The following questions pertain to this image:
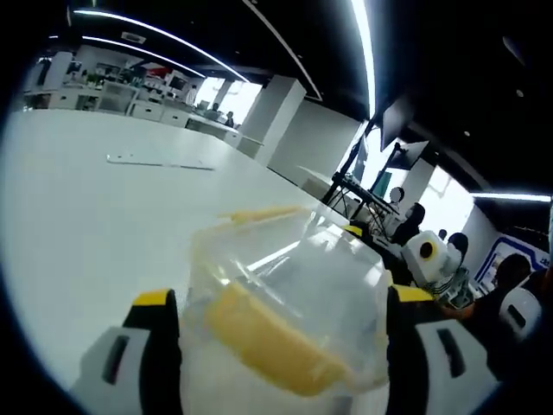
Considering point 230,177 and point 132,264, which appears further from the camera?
point 230,177

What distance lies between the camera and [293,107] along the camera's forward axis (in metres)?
4.273

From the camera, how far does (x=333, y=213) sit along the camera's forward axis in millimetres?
722

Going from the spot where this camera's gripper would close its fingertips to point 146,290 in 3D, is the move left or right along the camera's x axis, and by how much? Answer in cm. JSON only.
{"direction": "left", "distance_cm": 10.7}

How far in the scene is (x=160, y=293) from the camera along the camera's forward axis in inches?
3.07

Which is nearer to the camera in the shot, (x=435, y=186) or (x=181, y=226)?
(x=181, y=226)

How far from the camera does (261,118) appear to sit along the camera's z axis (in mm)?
4143

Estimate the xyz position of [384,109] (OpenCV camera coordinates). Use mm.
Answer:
(418, -388, 570)

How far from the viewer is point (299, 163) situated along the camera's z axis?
5.064m

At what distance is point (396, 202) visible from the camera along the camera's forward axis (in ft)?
7.248

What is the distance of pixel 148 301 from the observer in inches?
2.66

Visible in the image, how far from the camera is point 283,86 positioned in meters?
3.830

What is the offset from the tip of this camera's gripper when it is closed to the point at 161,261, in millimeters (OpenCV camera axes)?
(-113, 3, 18)

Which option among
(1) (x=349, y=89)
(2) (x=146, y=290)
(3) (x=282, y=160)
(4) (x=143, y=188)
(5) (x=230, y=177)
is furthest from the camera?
(3) (x=282, y=160)

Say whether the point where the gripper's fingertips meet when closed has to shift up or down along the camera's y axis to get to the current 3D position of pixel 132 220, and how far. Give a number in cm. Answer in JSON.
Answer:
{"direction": "up", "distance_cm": 3.4}

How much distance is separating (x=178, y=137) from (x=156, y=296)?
0.712 meters

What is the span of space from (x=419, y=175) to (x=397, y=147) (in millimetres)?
3525

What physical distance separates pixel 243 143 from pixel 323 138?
87.38 inches

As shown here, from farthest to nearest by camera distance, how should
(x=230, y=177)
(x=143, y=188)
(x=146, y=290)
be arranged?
(x=230, y=177) > (x=143, y=188) > (x=146, y=290)

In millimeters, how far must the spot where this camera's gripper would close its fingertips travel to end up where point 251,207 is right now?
261

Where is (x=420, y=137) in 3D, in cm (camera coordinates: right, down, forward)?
(328.2, -161.0, 309.9)

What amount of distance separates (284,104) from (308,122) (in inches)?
46.08

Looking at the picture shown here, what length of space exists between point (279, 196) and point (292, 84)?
14.300 feet

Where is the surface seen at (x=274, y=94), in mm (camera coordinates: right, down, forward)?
(-149, -2773, 3947)

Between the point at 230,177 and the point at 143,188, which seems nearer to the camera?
the point at 143,188

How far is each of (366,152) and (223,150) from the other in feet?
2.641

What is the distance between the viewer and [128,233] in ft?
0.467
